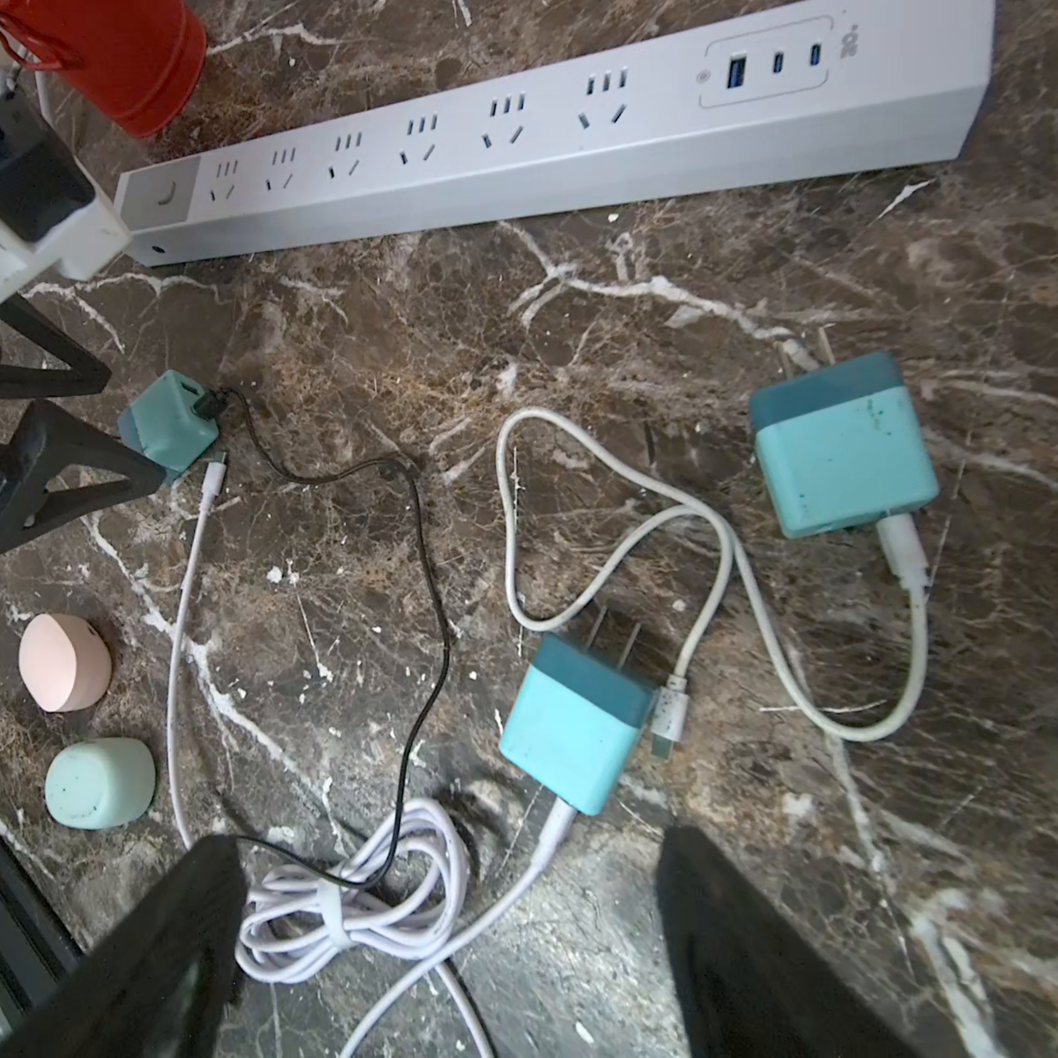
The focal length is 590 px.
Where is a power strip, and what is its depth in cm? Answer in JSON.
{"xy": [807, 90], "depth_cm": 19.7}
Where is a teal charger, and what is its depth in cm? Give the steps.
Position in the image: (842, 450)
Edge pixels: (816, 371), (864, 523)
Size in pixels = √((864 - 816)² + (523 - 371)²) = 159 px
Actual size ≈ 4.6 cm
Depth = focal length · actual size / size in pixels = 590 · 4.6 / 159 = 17.1 cm
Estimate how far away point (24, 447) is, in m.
0.232
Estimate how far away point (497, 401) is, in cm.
26.4
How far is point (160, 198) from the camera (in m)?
0.348
